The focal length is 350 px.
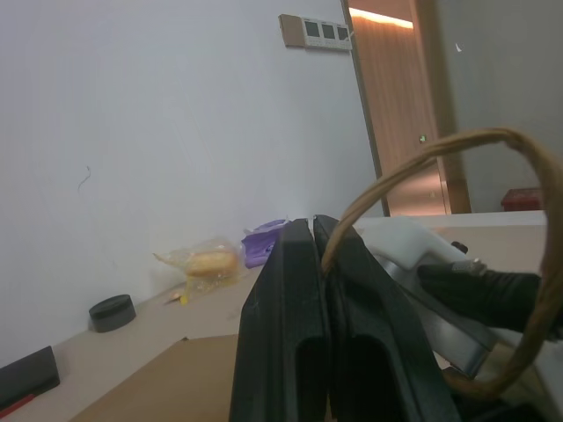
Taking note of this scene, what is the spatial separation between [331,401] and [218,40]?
35.42 inches

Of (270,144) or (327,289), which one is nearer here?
(327,289)

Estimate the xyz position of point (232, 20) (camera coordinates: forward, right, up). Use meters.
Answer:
(0.852, -0.119, 0.479)

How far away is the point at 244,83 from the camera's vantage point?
2.844ft

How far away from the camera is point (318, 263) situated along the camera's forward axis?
0.221ft

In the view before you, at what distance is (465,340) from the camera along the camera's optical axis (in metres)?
0.121

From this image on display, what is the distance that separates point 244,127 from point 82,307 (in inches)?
20.72

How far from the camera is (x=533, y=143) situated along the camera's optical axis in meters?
0.062

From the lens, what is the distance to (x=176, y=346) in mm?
389

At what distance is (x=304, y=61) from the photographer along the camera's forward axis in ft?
3.348

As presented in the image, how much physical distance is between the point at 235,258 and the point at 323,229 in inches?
23.00

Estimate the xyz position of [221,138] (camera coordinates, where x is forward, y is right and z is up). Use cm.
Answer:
(81.6, -14.0, 17.5)

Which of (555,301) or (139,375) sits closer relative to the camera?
(555,301)

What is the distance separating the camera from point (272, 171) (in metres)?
0.912

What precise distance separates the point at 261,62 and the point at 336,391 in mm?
948

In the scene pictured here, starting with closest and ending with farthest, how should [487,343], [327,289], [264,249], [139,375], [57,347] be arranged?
[327,289] < [487,343] < [139,375] < [57,347] < [264,249]

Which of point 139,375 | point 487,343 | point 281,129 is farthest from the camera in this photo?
point 281,129

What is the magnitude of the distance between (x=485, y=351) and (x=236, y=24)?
3.025 ft

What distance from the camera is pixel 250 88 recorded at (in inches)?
34.51

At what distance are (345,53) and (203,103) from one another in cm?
61.7

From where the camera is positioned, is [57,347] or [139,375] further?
[57,347]

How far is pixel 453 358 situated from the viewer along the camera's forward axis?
122mm

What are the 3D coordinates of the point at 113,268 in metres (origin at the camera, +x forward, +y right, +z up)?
(0.630, -0.307, -0.103)
